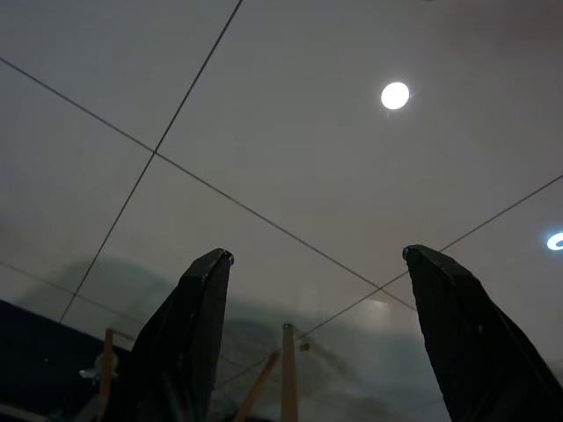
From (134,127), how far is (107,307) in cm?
60.6

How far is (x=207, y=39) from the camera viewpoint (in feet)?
1.80

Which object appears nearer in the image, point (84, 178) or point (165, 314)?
point (165, 314)

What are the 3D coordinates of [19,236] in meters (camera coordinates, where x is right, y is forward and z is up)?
(-0.643, 0.857, -0.066)

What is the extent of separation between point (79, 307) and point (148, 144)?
0.63 meters

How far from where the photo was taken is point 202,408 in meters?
0.08

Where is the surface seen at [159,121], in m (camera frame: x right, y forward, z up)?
(-0.230, 0.652, 0.162)

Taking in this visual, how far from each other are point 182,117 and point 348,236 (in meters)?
0.42

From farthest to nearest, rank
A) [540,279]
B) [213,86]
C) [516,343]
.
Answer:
1. [540,279]
2. [213,86]
3. [516,343]

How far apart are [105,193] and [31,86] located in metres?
0.24

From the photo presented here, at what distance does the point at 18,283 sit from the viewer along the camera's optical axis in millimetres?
968

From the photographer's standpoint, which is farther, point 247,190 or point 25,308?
point 25,308

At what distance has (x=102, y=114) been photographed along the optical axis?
661 millimetres

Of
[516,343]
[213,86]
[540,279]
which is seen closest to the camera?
[516,343]

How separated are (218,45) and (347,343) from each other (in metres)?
0.86

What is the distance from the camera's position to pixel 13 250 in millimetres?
882

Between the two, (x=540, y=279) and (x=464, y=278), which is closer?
(x=464, y=278)

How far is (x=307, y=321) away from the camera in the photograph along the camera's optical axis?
3.265 feet

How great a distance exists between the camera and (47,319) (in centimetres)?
108.1

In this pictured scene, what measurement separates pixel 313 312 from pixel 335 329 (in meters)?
0.09

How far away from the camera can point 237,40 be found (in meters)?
0.55

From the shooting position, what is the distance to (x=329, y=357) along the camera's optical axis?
1100 mm

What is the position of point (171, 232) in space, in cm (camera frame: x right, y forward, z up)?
(-26.4, 82.5, -5.2)
